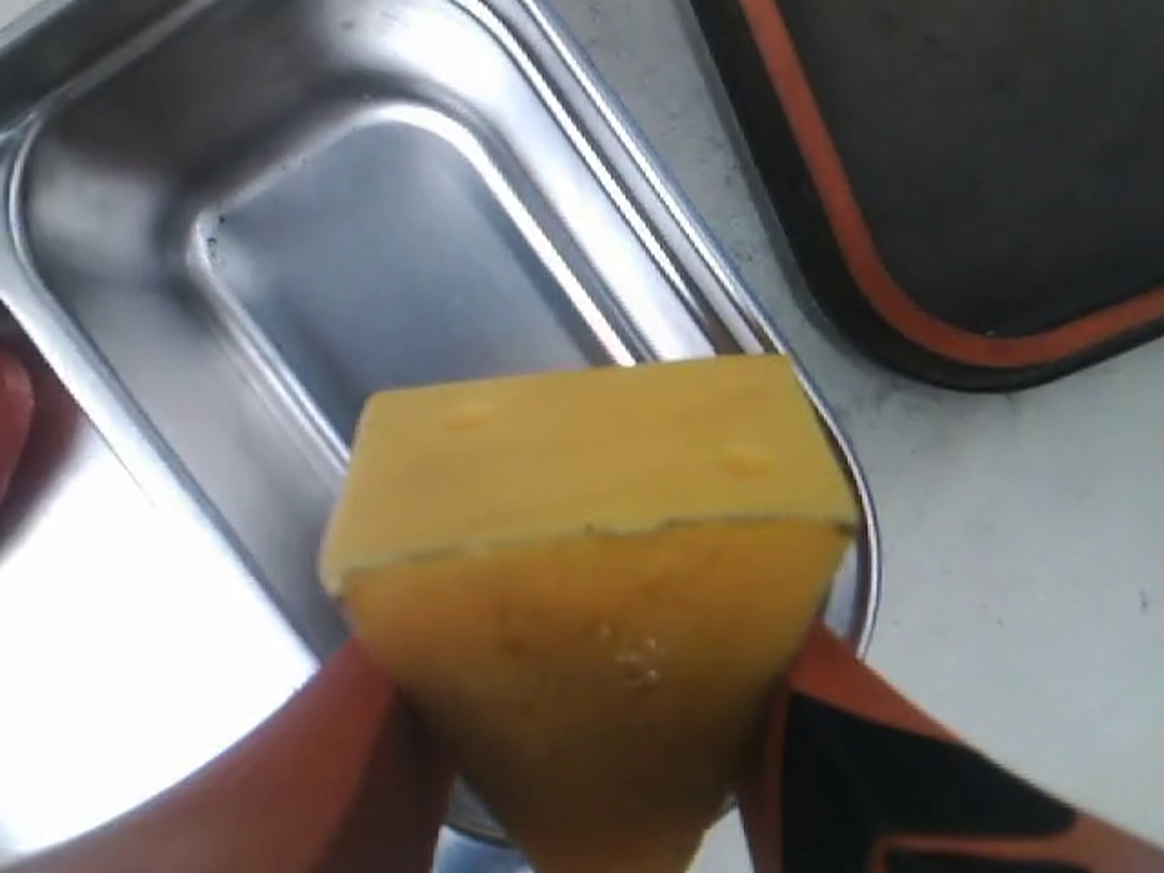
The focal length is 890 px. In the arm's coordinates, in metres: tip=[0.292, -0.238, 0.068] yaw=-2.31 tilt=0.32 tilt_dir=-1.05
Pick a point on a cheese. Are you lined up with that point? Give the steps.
Cheese: pixel (601, 528)
Going straight down, the gripper lands at: (591, 634)
Gap right in the image ≈ -0.004 m
Gap up in the image ≈ 0.022 m
Image right, in the arm's axes = (cos(yaw), sin(yaw)) = (cos(-2.31), sin(-2.31)) = (-0.674, -0.739)
Image up, in the arm's axes = (-sin(yaw), cos(yaw)) = (0.739, -0.674)
Move = gap right · image right + gap up · image up = -0.004 · (-0.674, -0.739) + 0.022 · (0.739, -0.674) = (0.019, -0.012) m
Target = tip + move = (0.292, -0.238) + (0.019, -0.012) = (0.311, -0.250) m
Distance to move = √(0.019² + (-0.012)²) = 0.022 m
Lined up (within 0.02 m)? 0.022 ≥ 0.02, so no
